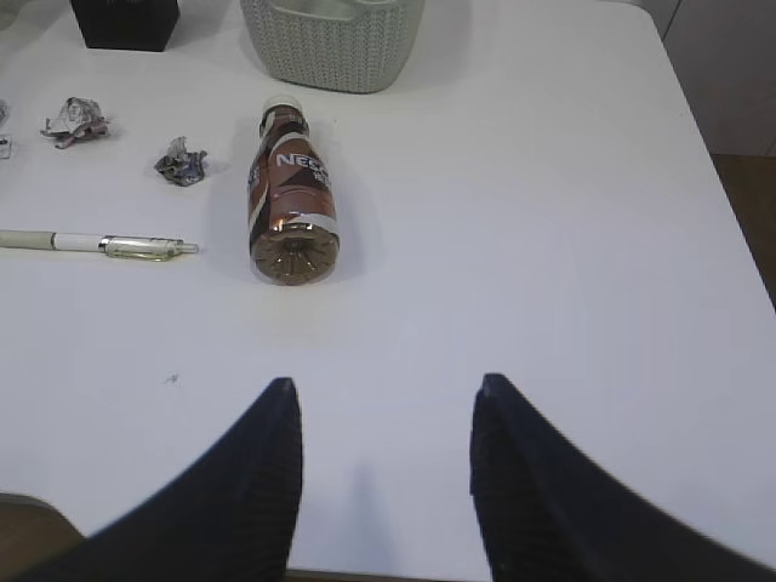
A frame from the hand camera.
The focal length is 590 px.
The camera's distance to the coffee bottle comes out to 0.363 m.
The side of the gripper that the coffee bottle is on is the left.
